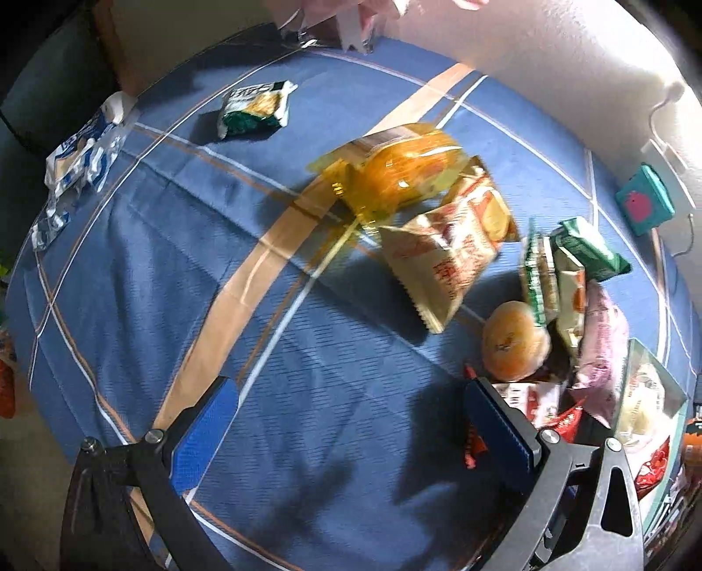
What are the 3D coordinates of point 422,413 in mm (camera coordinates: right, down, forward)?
(42, 65, 144)

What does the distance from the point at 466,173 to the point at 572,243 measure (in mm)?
100

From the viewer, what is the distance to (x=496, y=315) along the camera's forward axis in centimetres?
15.2

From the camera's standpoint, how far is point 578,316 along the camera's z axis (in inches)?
4.89

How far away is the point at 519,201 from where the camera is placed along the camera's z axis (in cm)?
19.1

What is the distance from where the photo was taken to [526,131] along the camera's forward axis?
22.6 cm

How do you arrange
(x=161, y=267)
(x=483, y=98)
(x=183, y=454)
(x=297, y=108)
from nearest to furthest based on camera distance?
1. (x=183, y=454)
2. (x=161, y=267)
3. (x=297, y=108)
4. (x=483, y=98)

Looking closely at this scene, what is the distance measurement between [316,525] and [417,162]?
23.0cm

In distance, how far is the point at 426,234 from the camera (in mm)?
133

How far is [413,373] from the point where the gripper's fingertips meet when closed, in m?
0.04

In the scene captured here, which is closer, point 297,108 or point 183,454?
point 183,454

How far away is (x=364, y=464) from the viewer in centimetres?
13.4

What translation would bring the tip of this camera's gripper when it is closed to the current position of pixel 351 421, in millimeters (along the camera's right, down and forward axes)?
(1, 32, 11)

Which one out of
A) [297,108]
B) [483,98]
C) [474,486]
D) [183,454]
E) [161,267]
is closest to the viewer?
[183,454]

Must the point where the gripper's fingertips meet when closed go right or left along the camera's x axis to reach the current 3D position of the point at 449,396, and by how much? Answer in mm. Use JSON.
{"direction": "right", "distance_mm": 60}

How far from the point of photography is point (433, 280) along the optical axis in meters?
0.14

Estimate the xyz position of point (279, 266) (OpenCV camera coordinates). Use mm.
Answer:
(-43, -22, 162)

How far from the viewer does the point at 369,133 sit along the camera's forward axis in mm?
198

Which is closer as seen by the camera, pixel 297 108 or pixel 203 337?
pixel 203 337

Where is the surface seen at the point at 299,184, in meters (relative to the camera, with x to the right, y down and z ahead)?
(-0.036, -0.084, 0.179)

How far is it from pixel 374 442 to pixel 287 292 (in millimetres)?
101

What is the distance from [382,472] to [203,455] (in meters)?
0.10

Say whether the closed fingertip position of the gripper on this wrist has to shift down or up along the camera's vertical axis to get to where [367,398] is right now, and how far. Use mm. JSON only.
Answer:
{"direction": "down", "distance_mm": 19}

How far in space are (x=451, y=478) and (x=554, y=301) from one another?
4.87 inches

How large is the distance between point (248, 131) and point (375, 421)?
246 mm

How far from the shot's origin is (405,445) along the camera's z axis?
139mm

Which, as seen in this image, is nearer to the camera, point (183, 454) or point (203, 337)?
point (183, 454)
